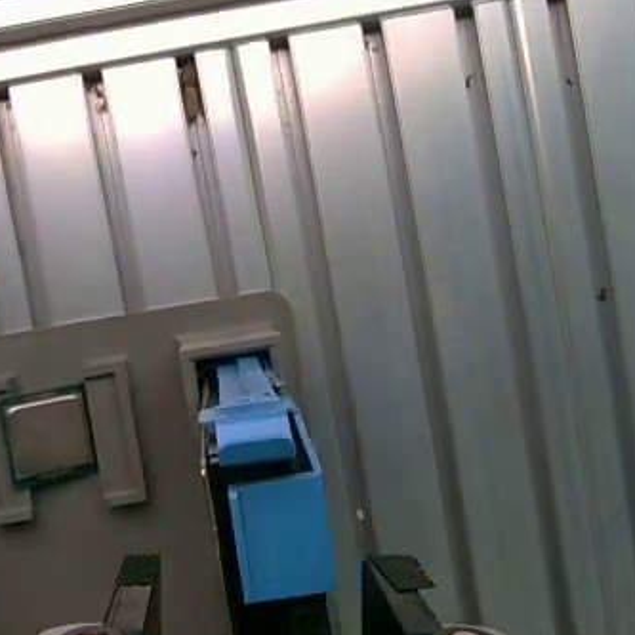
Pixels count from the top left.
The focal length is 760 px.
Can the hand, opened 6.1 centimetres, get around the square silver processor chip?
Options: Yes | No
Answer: Yes
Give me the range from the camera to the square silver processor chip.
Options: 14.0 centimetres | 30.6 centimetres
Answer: 30.6 centimetres
